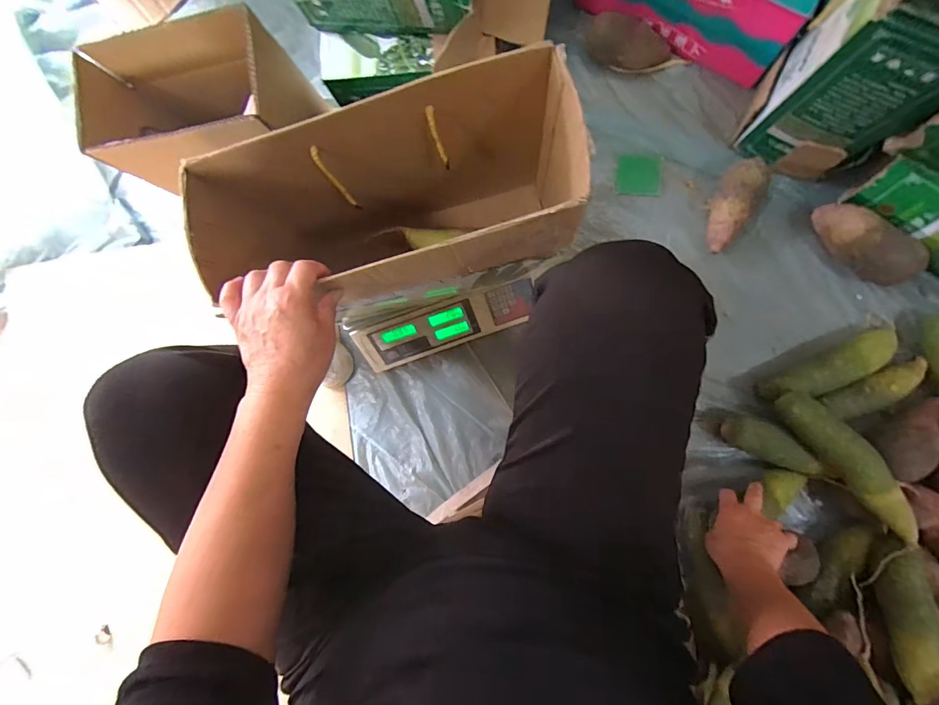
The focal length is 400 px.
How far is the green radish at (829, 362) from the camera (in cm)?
61.3
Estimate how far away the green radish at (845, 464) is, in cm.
54.4
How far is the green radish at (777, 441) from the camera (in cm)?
61.2
